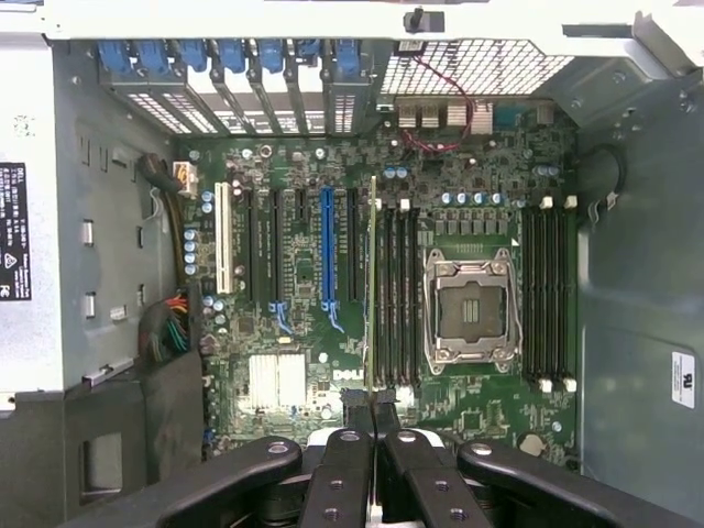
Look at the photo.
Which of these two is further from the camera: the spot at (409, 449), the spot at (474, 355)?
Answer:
spot at (474, 355)
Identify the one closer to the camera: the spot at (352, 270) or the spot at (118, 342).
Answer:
spot at (118, 342)
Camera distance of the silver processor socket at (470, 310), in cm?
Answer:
35.4
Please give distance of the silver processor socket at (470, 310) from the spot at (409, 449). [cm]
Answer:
26.7
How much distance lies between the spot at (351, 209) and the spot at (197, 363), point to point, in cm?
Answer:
16.6
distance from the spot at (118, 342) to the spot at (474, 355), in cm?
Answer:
26.0
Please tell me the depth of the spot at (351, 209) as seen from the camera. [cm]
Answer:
34.6
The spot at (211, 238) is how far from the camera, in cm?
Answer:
34.6
